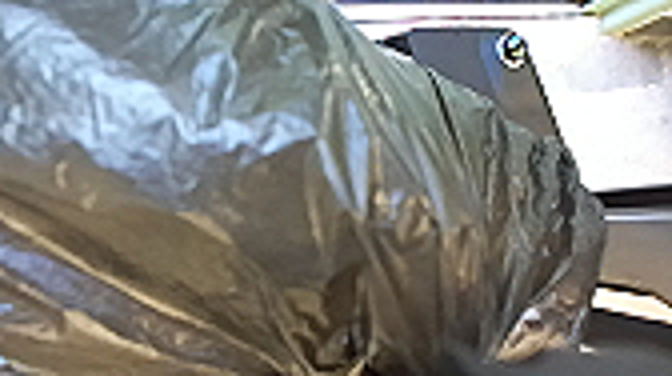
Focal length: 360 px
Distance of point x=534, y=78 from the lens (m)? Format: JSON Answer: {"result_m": 0.597}
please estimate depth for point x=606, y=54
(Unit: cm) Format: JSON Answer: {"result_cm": 115.3}
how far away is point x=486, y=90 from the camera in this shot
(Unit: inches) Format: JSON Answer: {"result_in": 22.2}
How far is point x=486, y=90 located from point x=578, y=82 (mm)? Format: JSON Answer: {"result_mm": 754}
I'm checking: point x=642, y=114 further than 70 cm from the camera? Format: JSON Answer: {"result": true}
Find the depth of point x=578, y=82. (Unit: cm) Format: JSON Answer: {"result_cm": 110.0}
